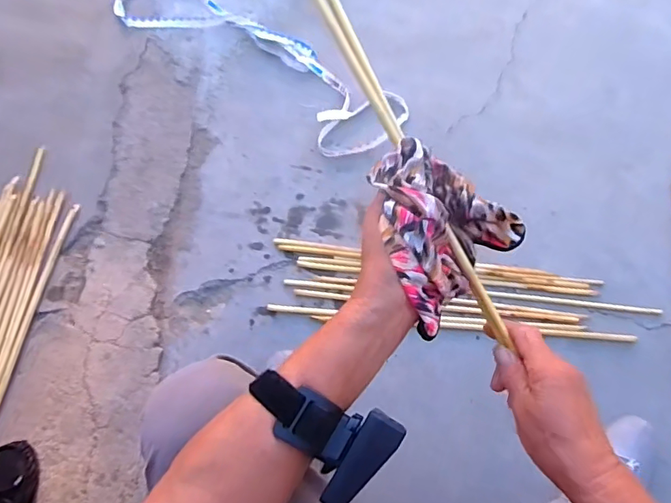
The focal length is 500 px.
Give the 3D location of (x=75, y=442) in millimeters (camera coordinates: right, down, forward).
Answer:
(-384, 288, 758)

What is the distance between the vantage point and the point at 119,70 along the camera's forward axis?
102.3cm

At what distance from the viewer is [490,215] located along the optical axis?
0.374 metres

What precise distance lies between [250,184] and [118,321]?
1.040ft

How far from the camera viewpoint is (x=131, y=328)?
2.694ft

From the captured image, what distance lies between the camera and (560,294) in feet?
2.547

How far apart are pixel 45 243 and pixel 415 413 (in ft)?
2.244

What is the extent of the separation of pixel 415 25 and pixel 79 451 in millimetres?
959

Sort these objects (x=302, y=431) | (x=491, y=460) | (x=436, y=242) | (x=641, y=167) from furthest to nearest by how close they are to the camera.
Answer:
(x=641, y=167) > (x=491, y=460) > (x=436, y=242) > (x=302, y=431)

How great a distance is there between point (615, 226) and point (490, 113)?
1.001ft

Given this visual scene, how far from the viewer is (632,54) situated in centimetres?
95.8

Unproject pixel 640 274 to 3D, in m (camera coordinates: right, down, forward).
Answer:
(0.512, 0.038, 0.784)

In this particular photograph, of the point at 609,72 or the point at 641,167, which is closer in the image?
the point at 641,167

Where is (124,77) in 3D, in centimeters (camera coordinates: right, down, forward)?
(-39.4, -32.4, 101.7)

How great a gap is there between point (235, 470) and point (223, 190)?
0.682m

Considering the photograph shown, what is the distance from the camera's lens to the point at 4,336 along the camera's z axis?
84.2 centimetres

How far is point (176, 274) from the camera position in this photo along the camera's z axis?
86.6cm

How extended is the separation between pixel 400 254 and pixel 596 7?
965 millimetres

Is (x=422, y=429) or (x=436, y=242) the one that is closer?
(x=436, y=242)

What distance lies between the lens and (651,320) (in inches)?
29.37

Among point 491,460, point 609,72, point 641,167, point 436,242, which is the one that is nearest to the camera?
point 436,242

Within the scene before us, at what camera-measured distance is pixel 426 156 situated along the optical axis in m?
0.364

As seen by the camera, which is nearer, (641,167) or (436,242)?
(436,242)
